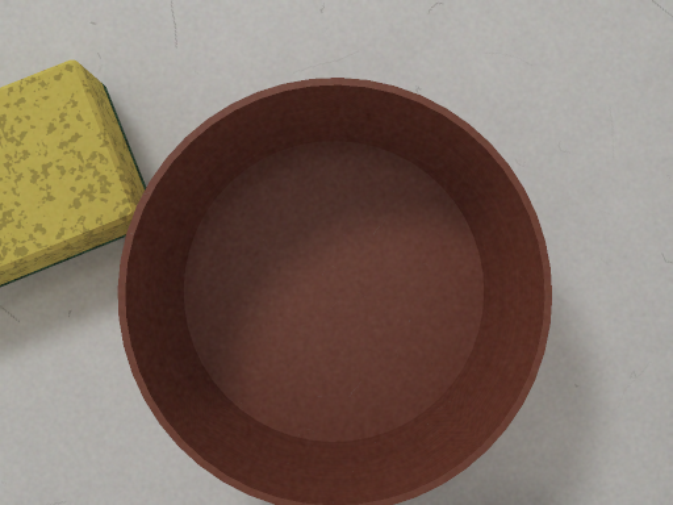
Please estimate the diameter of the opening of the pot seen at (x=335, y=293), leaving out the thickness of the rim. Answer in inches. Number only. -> 6.2
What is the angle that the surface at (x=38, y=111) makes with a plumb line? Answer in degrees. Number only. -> 90
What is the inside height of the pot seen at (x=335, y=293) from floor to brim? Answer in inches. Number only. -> 2.7
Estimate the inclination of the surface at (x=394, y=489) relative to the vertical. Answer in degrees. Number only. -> 4
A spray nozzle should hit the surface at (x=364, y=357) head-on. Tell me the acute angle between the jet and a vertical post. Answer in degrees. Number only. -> 0
